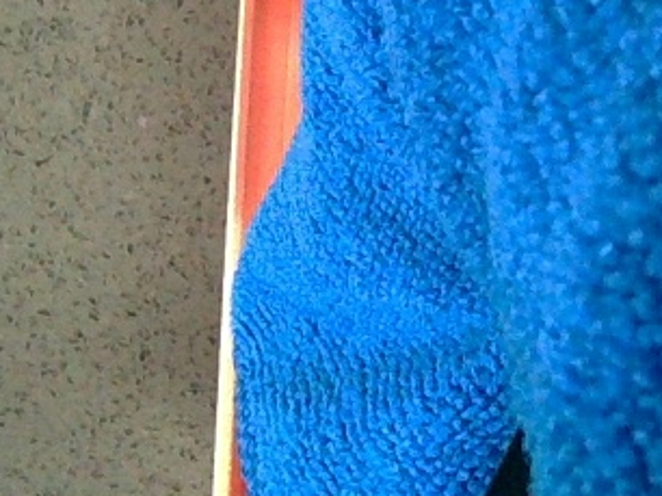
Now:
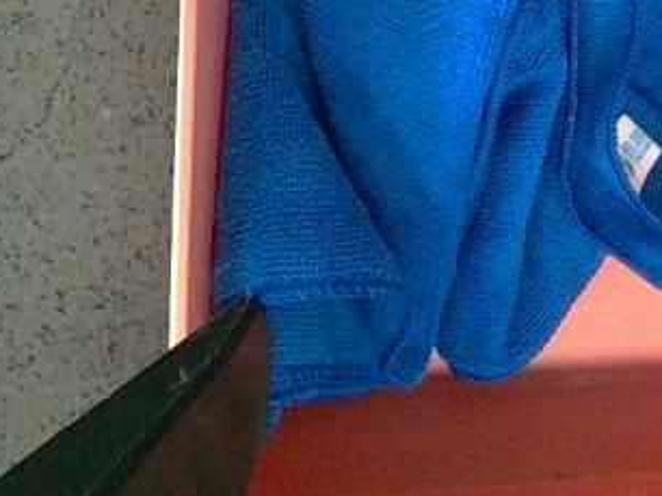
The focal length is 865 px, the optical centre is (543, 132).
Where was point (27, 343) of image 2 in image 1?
[59, 349]
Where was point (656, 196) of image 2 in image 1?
moved
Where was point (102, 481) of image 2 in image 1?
on the gripper
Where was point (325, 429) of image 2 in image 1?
hidden
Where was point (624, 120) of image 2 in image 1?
moved
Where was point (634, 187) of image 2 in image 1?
moved
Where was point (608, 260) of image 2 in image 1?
hidden
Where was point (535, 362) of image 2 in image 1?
hidden
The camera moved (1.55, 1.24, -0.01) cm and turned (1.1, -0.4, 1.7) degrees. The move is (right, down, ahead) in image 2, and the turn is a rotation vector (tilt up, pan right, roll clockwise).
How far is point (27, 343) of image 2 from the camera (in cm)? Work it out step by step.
In image 1: (59, 349)
Lens distortion: too large to triangulate
Estimated depth ≈ 29.1 cm
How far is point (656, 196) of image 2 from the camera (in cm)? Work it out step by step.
In image 1: it moved, so can't triangulate
Estimated depth ≈ 31.3 cm
